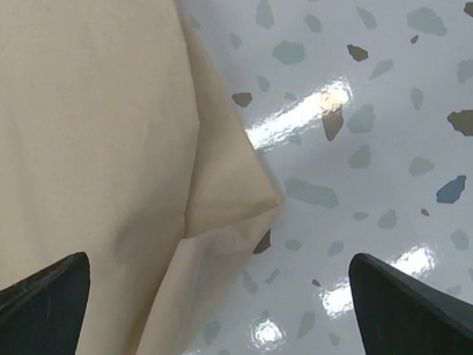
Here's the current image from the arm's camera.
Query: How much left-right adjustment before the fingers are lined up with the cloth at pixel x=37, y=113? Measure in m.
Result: 0.105 metres left.
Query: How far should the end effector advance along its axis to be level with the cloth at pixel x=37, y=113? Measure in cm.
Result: Around 12.7 centimetres.
